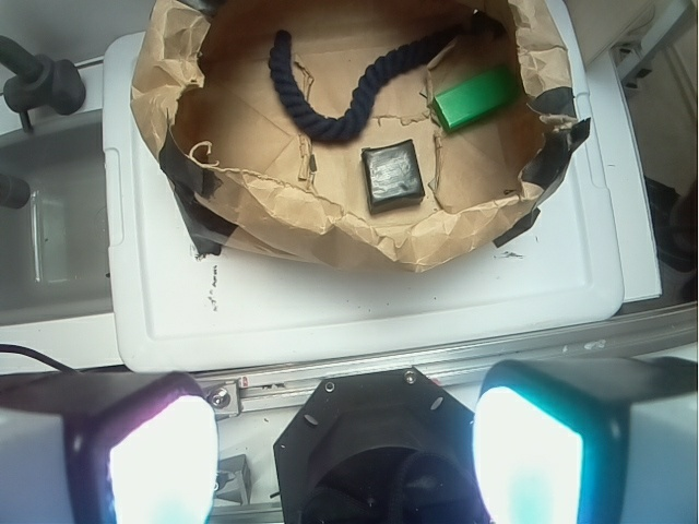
1. Do you know how wide the black box @ (392, 175) is (centimeters)? Use a full sentence.
For the black box @ (392, 175), the width is 4 cm.
2. How far off is the black box @ (392, 175) from whoever took this picture (centimeters)? Use a full sentence.
The black box @ (392, 175) appears at a camera distance of 27 cm.
3. From the camera, how far is the green block @ (475, 99) (centimeters)? Use a full sentence.
As far as I can tell, the green block @ (475, 99) is 27 cm from the camera.
4. Looking at this photo, what's the depth of the paper bowl @ (329, 225) (centimeters)? Use a full sentence.
The depth of the paper bowl @ (329, 225) is 17 cm.
